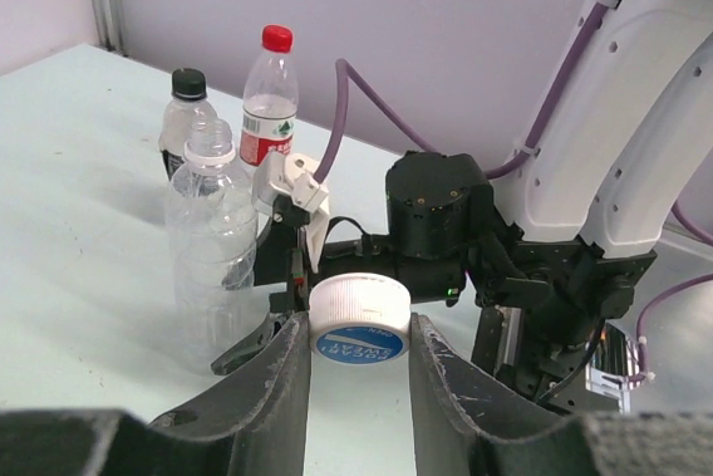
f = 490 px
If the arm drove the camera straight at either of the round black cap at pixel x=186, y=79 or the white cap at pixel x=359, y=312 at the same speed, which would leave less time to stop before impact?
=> The white cap.
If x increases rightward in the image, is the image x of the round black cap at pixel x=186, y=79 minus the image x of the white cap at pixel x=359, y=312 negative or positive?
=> Negative.
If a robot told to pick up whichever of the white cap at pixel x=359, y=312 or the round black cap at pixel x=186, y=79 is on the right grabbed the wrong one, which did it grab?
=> The round black cap.
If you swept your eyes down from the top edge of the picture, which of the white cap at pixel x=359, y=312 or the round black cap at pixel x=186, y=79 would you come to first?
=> The round black cap.
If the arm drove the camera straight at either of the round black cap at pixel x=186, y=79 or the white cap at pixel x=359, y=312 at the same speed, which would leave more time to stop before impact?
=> The round black cap.
